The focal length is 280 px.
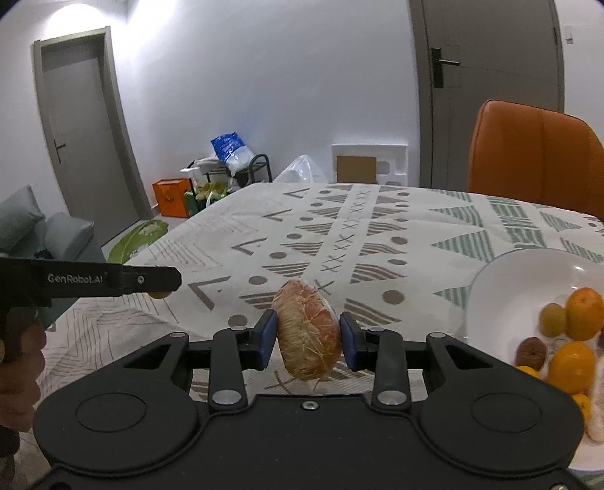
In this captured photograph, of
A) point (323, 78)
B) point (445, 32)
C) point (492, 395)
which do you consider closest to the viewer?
point (492, 395)

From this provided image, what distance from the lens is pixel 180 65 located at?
66.57 inches

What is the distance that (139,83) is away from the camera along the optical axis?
190.8 centimetres

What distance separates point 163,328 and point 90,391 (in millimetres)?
207

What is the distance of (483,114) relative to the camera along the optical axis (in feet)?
1.66

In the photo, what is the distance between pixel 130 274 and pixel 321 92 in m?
1.67

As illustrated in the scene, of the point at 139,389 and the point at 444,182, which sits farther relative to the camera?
the point at 444,182

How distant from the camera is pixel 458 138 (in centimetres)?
131.8

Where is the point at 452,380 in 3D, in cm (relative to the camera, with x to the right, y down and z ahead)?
(3.6, 3.3, 5.9)

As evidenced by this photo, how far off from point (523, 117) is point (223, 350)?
765 mm

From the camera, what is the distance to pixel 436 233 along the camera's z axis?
30.6cm

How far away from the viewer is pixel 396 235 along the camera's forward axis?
0.31 m

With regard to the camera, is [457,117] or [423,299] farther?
[457,117]

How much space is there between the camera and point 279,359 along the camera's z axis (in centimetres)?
19.6

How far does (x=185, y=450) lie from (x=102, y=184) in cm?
279.7

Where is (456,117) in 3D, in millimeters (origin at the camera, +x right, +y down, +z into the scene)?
(798, -716, 1264)

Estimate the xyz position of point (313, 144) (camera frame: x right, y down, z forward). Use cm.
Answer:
(1.8, -66.2, 170.6)

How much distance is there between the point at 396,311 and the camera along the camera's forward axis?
0.22 meters

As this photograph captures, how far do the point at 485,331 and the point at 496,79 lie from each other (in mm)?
1566

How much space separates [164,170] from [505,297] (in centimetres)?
275.6

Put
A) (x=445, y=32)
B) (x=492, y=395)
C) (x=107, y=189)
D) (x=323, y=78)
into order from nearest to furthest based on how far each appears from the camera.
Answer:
(x=492, y=395)
(x=445, y=32)
(x=323, y=78)
(x=107, y=189)

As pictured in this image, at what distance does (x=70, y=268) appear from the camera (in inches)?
3.95

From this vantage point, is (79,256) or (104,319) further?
(79,256)
